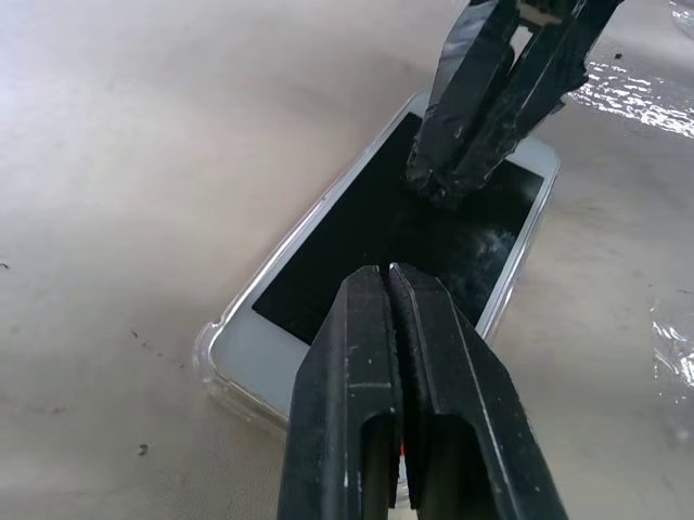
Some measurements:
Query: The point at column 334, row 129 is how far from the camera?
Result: 15.5 cm
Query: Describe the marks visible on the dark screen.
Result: Pale, cloudy smudges
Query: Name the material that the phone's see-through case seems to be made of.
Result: Clear plastic
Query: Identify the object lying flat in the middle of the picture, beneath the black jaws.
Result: It is a white smartphone with a dark screen.
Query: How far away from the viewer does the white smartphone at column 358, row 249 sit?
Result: 12.1 cm
